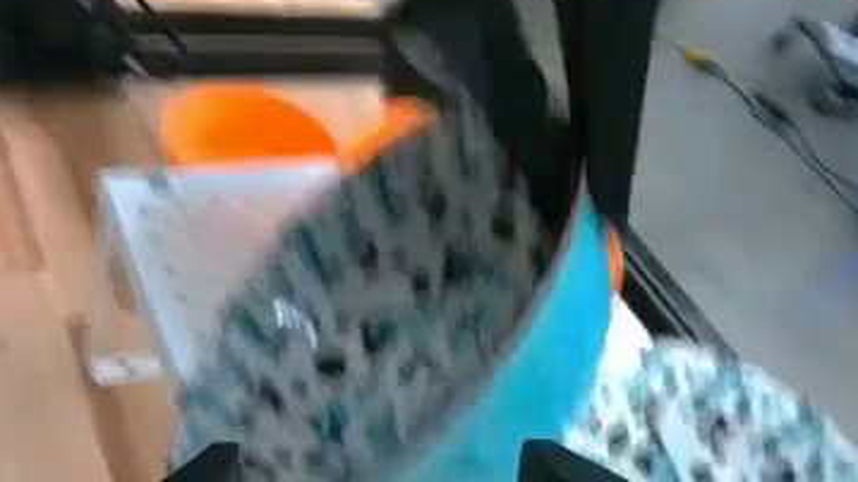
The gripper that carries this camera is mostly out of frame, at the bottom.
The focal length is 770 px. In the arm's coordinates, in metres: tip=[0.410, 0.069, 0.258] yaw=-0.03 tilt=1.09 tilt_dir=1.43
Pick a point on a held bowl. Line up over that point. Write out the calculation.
Held bowl: pixel (399, 339)
Going straight down, the gripper lands: below the image
Offset right in the image ~ 0.023 m
Offset up in the image ~ 0.078 m
Image right, in the arm's axes = (cos(yaw), sin(yaw)) = (cos(-0.03), sin(-0.03)) = (1.000, -0.030)
Image up, in the arm's axes = (-sin(yaw), cos(yaw)) = (0.030, 1.000)
Move = offset right * image right + offset up * image up = 0.023 * (1.000, -0.030) + 0.078 * (0.030, 1.000) = (0.025, 0.077) m
Target = tip + move = (0.410, 0.069) + (0.025, 0.077) = (0.435, 0.146) m
Length of the move = sqrt(0.025**2 + 0.077**2) = 0.081 m
Lined up before the move (within 0.02 m)? 0.081 >= 0.02, so no
